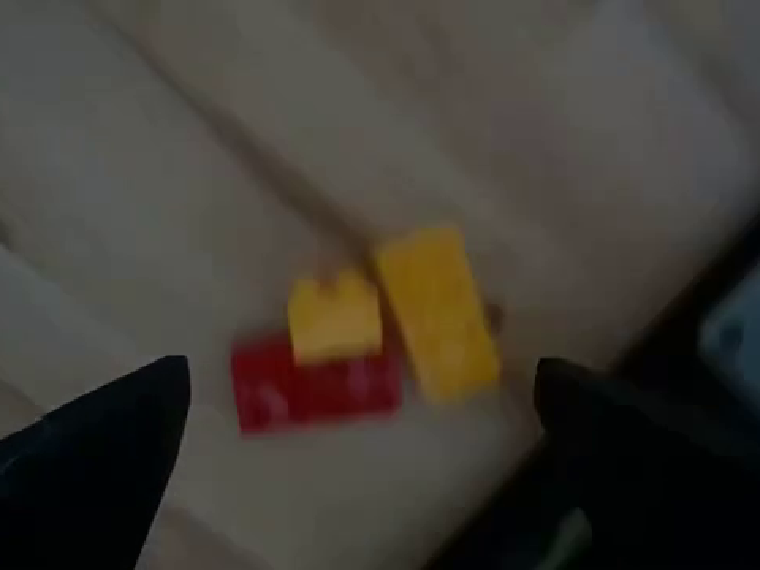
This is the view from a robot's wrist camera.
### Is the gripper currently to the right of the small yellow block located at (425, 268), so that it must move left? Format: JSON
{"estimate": false}

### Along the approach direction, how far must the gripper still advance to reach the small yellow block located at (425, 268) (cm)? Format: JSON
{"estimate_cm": 8.6}

